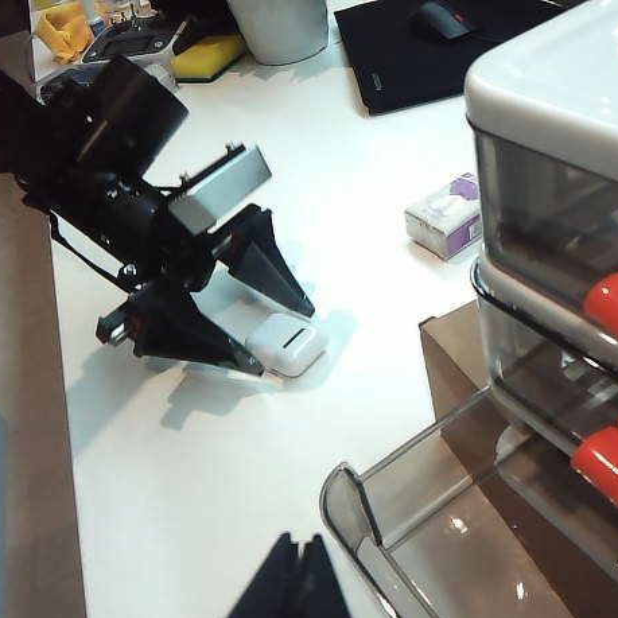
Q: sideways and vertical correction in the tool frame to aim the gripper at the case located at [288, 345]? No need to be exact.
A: 2 inches to the left; 6 inches down
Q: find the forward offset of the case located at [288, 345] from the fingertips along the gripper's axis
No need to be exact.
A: ~12 inches
